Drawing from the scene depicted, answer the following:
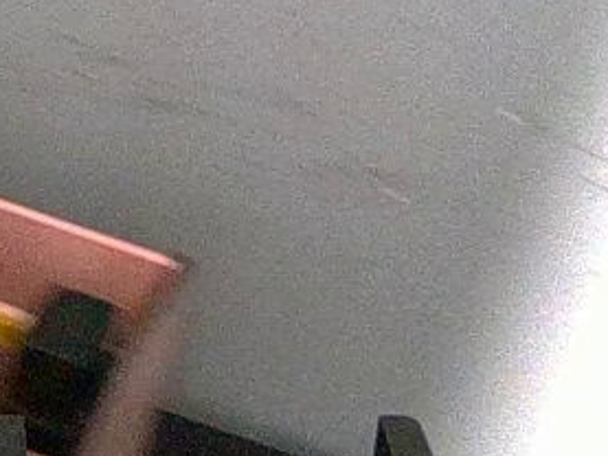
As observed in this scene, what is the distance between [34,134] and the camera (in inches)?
16.93

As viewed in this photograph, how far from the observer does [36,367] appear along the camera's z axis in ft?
0.858

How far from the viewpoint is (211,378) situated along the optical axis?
481 millimetres

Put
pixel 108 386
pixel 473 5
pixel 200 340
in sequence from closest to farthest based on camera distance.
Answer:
pixel 108 386 → pixel 473 5 → pixel 200 340

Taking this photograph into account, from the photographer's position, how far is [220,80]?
40.7 centimetres

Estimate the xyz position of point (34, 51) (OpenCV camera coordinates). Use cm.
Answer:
(-13.4, -8.8, 41.1)

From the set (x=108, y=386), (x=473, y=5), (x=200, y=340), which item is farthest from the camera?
(x=200, y=340)

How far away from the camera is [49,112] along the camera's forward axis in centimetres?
42.4

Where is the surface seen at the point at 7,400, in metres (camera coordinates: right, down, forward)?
(-0.095, 0.056, 0.270)

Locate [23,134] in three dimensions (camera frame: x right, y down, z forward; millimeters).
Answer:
(-145, -48, 431)

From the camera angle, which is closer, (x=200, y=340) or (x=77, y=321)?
(x=77, y=321)

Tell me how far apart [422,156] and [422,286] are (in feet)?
0.222

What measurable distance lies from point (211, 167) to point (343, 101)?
0.073 metres

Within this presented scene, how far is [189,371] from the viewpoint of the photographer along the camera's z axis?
0.480 metres

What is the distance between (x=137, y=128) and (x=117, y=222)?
55 millimetres

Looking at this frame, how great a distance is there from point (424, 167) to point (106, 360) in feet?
0.647

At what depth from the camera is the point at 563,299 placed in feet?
1.434

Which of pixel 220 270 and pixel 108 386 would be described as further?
pixel 220 270

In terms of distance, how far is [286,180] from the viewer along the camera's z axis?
1.397 feet

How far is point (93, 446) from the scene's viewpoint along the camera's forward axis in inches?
10.54

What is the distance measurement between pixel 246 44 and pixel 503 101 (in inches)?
4.62

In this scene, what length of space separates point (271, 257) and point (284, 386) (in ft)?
0.255
